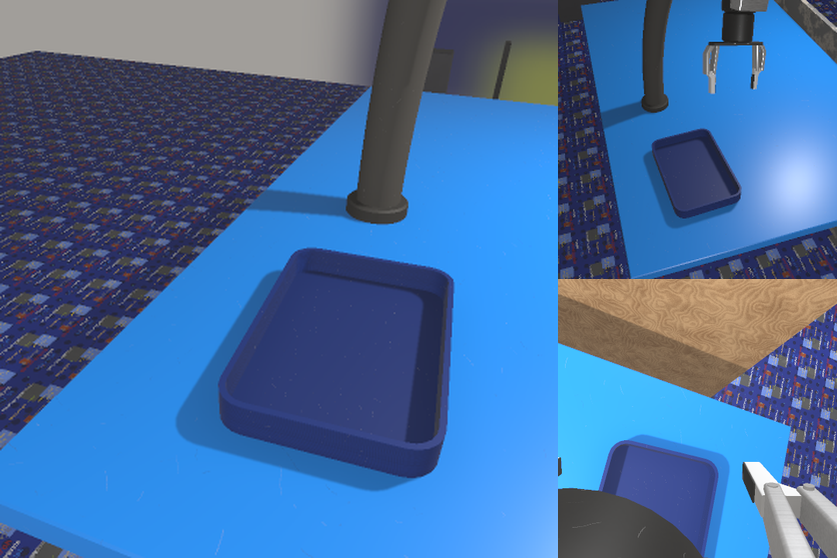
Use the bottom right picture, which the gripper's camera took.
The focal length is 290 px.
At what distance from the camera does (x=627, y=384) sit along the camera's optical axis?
1.647 feet

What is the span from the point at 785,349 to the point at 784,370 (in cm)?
12.0

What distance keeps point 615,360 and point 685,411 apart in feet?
2.474

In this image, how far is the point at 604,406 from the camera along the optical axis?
484mm

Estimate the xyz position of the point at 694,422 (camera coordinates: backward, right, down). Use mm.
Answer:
(-525, -6, 8)

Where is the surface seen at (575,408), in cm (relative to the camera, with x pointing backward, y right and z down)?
(-47.0, -19.7, -1.6)

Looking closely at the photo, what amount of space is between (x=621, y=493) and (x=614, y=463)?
49 mm

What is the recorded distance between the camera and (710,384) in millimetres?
1160

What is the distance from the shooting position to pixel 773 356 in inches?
58.47

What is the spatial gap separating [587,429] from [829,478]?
4.309 ft

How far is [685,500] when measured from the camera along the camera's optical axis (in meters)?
0.492

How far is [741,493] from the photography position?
527 mm

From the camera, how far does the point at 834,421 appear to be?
1.522 m

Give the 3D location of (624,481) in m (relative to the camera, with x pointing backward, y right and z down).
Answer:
(-0.468, -0.117, 0.101)

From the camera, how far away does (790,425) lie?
1.438 m

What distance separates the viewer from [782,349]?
59.40 inches
